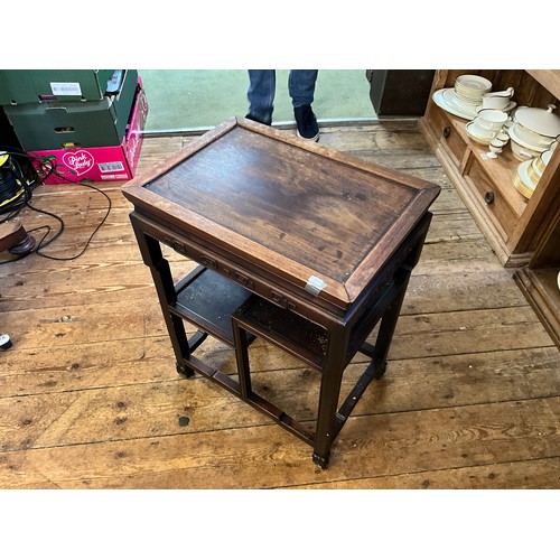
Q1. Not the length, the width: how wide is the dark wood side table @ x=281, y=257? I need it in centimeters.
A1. Just about 64.1 centimeters.

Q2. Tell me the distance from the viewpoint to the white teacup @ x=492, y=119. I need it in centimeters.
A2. 233.5 centimeters or so.

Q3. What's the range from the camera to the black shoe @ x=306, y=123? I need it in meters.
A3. I'd say 2.682 meters.

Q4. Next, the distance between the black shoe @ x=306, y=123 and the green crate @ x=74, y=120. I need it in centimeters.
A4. approx 86.9 centimeters

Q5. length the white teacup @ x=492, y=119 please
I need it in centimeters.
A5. 10.6 centimeters end to end.

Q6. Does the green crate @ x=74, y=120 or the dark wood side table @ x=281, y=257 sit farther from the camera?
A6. The green crate is more distant.

